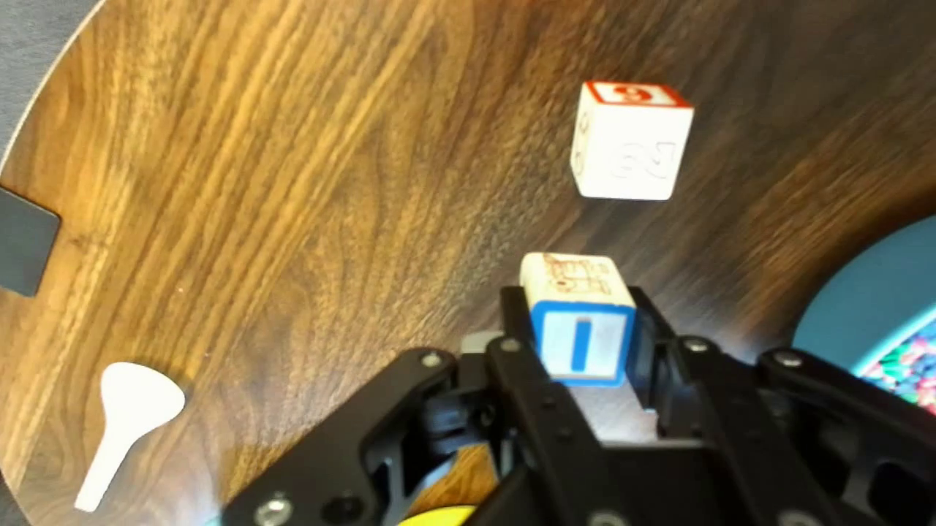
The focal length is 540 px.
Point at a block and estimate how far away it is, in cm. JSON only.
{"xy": [635, 115], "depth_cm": 16.3}
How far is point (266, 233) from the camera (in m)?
0.220
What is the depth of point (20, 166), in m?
0.205
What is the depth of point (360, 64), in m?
0.184
